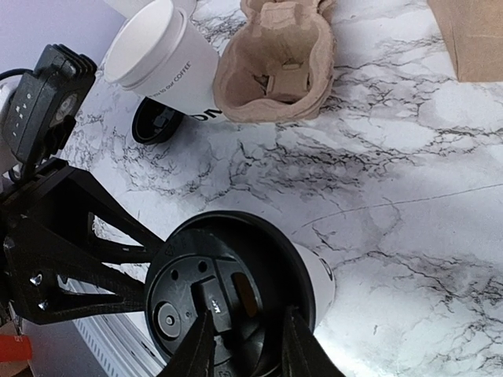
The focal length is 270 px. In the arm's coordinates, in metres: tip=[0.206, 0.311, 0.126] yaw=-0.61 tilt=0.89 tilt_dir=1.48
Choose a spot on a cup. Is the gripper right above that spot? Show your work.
Cup: pixel (161, 59)
Where the gripper would land: (248, 323)
Gap right in the image ≈ -0.076 m
Gap up in the image ≈ 0.169 m
Image right, in the arm's axes = (cos(yaw), sin(yaw)) = (cos(-0.61), sin(-0.61)) = (0.820, -0.573)
Image up, in the arm's axes = (-sin(yaw), cos(yaw)) = (0.573, 0.820)
Move = gap right × image right + gap up × image up = -0.076 × (0.820, -0.573) + 0.169 × (0.573, 0.820) = (0.035, 0.182) m
Target = tip + move = (0.206, 0.311) + (0.035, 0.182) = (0.241, 0.493) m
Distance to move = √(0.035² + 0.182²) = 0.185 m
Lined up (within 0.02 m)? 0.185 ≥ 0.02, so no
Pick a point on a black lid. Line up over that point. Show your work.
Black lid: pixel (156, 122)
Where the gripper would land: (248, 323)
Gap right in the image ≈ -0.205 m
Gap up in the image ≈ 0.204 m
Image right, in the arm's axes = (cos(yaw), sin(yaw)) = (cos(-0.61), sin(-0.61)) = (0.820, -0.573)
Image up, in the arm's axes = (-sin(yaw), cos(yaw)) = (0.573, 0.820)
Move = gap right × image right + gap up × image up = -0.205 × (0.820, -0.573) + 0.204 × (0.573, 0.820) = (-0.051, 0.285) m
Target = tip + move = (0.206, 0.311) + (-0.051, 0.285) = (0.155, 0.596) m
Distance to move = √((-0.051)² + 0.285²) = 0.290 m
Lined up before the move (within 0.02 m)? 0.290 ≥ 0.02, so no
